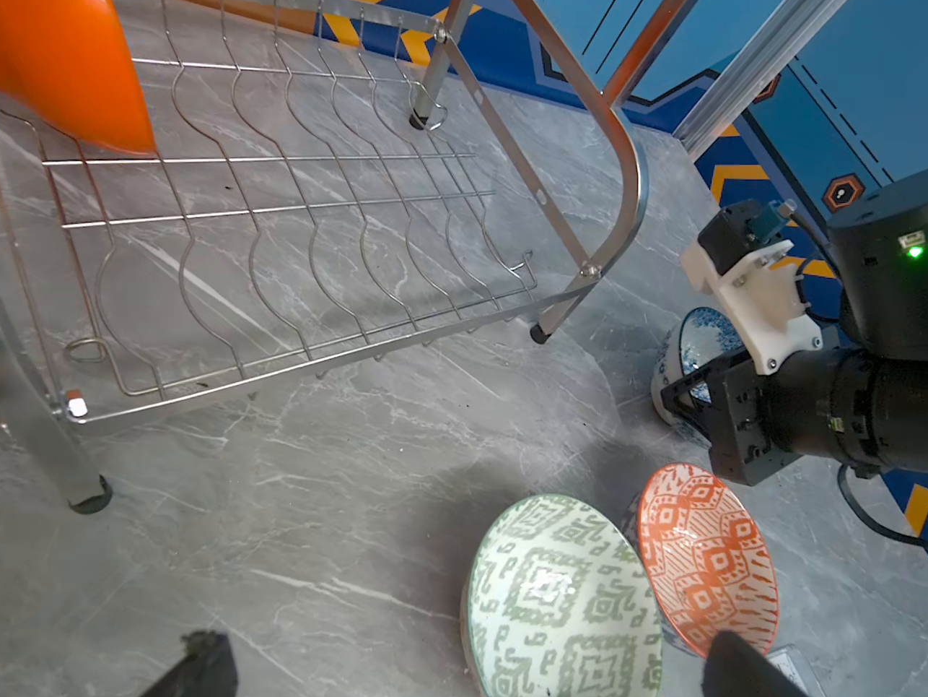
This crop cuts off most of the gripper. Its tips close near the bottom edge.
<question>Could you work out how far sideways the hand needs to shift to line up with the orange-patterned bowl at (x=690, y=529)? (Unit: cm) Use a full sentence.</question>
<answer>Measured sideways from the fingers, the position of the orange-patterned bowl at (x=690, y=529) is 16.5 cm right.</answer>
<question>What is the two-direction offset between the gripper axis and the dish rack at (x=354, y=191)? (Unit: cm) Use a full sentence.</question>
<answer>The alignment correction needed for the dish rack at (x=354, y=191) in the gripper frame is 9.0 cm left and 4.2 cm up.</answer>
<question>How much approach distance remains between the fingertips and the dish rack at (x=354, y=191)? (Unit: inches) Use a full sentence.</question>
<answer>The along-axis distance from the fingertips to the dish rack at (x=354, y=191) works out to 13.8 in.</answer>
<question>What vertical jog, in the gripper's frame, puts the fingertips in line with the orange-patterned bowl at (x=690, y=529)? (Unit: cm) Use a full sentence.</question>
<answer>The TCP, moving up or down in the gripper frame to center on the orange-patterned bowl at (x=690, y=529), needs to go 16.4 cm down.</answer>
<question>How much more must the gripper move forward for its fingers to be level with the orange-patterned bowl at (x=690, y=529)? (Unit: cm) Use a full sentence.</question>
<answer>The orange-patterned bowl at (x=690, y=529) lies ahead of the gripper tips, along the gripper axis, by 21.4 cm.</answer>
